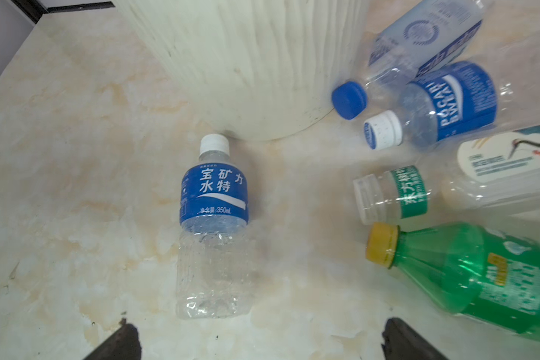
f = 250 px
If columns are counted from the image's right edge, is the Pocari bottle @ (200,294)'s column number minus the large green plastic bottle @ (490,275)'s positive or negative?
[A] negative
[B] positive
B

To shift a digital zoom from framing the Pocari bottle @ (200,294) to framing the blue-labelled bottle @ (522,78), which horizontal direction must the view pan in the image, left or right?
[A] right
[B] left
A

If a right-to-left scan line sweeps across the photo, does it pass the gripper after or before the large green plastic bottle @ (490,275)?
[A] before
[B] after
B

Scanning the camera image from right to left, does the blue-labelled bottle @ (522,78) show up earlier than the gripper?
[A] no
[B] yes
B

